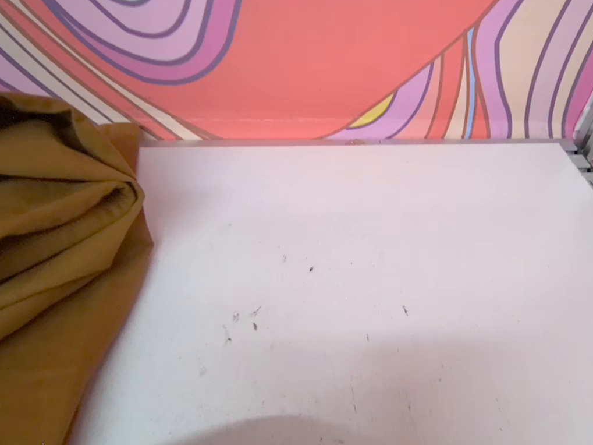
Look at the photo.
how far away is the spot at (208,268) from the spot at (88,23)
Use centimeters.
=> 22.7
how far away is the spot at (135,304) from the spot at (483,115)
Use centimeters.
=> 36.9
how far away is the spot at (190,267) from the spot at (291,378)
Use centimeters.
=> 11.4
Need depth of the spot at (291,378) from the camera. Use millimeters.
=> 234
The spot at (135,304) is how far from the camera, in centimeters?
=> 28.4
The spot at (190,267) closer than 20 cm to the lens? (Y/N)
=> N
